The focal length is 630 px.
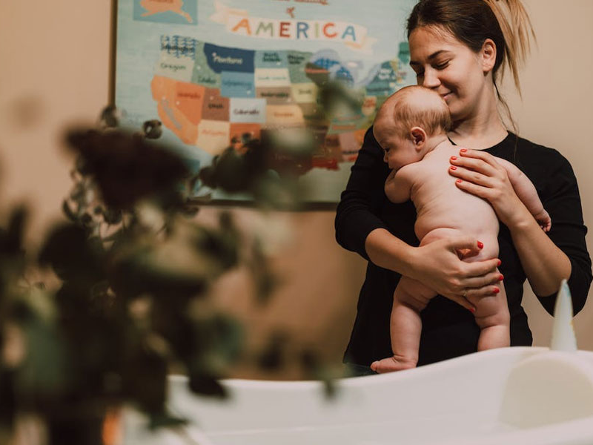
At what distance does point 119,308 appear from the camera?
29 cm

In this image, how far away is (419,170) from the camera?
4.77 feet

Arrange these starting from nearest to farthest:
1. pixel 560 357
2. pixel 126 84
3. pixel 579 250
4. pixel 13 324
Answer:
pixel 13 324
pixel 560 357
pixel 579 250
pixel 126 84

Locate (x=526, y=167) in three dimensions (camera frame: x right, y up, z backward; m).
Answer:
(0.58, 0.14, -1.55)

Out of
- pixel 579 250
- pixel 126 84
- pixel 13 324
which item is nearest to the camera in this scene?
pixel 13 324

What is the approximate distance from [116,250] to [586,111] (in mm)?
2107

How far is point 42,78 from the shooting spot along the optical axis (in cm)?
180

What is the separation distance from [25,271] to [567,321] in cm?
85

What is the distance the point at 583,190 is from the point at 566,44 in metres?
0.50

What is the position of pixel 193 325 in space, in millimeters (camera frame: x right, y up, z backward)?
(-46, -46, -281)

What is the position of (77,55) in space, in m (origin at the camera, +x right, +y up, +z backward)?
(-0.62, 0.48, -1.81)

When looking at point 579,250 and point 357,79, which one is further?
point 357,79

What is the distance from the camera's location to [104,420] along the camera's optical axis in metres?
0.29

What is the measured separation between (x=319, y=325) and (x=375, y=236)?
23.0 inches

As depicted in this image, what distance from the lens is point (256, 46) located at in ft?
6.17

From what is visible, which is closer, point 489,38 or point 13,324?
point 13,324

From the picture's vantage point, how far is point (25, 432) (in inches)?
10.5

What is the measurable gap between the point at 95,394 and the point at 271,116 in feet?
5.17

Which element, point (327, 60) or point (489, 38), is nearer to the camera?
point (489, 38)

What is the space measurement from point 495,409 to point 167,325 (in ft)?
2.63

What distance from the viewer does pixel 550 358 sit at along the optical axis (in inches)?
35.7

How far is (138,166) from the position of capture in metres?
0.28

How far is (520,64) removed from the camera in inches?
79.4
